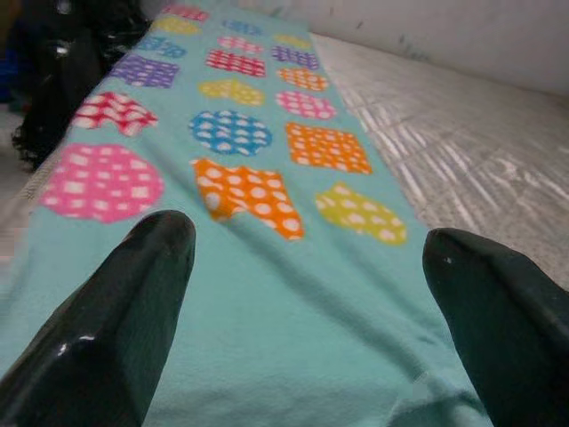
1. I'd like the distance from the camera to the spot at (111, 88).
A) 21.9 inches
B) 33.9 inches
A
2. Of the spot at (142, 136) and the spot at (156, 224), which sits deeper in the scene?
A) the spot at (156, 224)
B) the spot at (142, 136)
B
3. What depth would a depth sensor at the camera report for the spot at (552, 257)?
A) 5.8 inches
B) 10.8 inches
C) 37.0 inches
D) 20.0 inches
D
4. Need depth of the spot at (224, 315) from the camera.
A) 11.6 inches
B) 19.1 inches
A
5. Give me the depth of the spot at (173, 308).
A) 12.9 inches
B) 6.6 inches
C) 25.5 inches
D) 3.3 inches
D
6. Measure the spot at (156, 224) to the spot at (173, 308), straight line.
0.8 inches
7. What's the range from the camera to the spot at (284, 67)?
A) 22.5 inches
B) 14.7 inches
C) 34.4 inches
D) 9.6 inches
C
